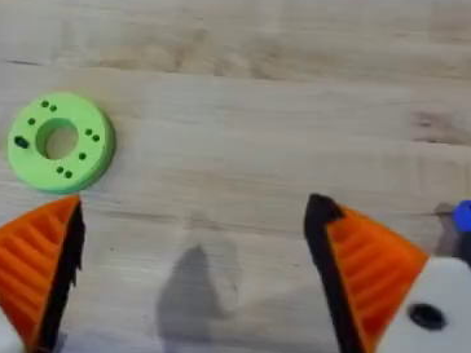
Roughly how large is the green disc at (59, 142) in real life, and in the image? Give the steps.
True span ~ 9.0 cm
Edges: (14, 120), (106, 166)
Span in the image = sqrt((106 - 14)**2 + (166 - 120)**2) = 103 px
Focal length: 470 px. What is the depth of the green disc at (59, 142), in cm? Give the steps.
Distance = focal length * true span / span in the image = 470 * 9.0 / 103 = 41.1 cm
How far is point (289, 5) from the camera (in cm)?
42.7
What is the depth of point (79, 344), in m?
0.376
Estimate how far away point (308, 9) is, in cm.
42.4
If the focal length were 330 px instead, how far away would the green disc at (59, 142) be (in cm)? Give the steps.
Distance = focal length * true span / span in the image = 330 * 9.0 / 103 = 28.8 cm
